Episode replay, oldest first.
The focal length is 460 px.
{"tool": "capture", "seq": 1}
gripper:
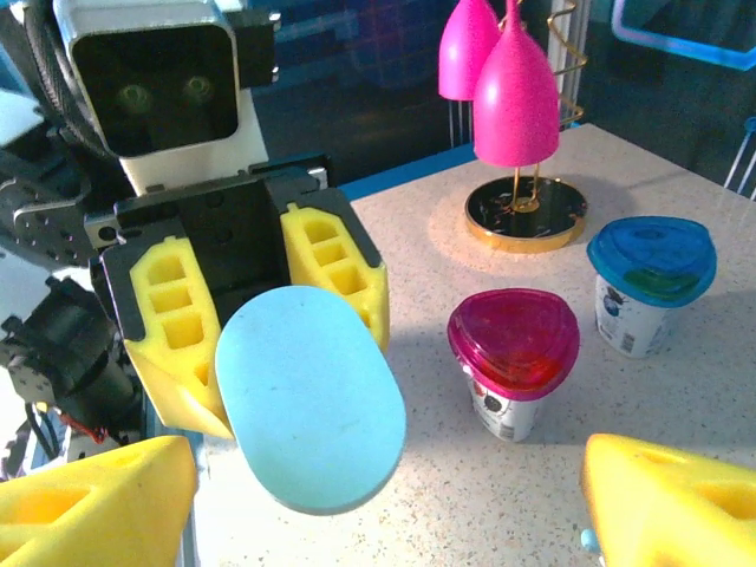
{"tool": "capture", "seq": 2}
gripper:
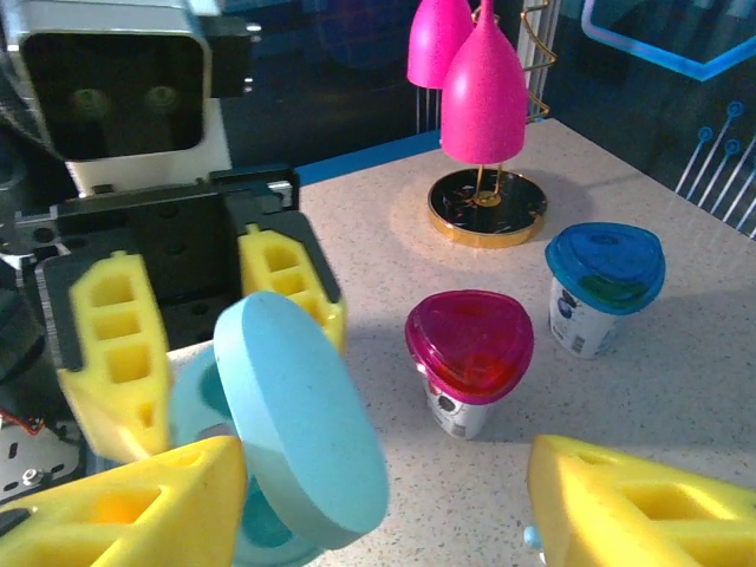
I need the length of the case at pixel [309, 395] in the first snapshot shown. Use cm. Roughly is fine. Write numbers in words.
Six centimetres
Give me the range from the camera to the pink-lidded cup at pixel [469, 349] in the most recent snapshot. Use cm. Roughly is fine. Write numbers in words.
Thirty-three centimetres
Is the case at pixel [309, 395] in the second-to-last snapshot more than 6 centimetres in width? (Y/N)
N
